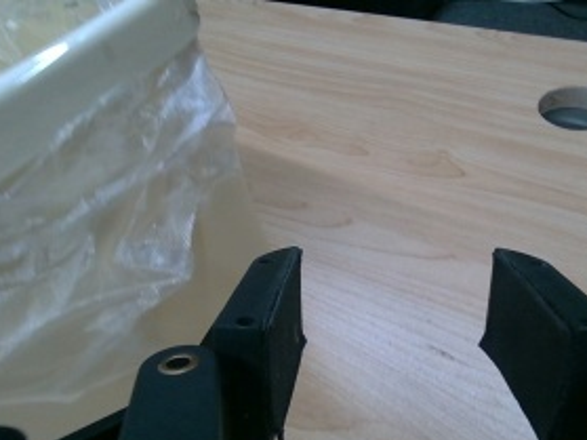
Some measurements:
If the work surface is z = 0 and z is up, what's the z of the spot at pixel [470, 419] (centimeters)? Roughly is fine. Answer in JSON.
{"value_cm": 0}
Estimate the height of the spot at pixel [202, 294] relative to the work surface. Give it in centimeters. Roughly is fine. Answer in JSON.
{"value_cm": 5}
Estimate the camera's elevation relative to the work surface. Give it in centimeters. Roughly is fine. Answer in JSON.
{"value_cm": 20}
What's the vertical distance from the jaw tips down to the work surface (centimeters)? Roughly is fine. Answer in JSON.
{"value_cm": 11}
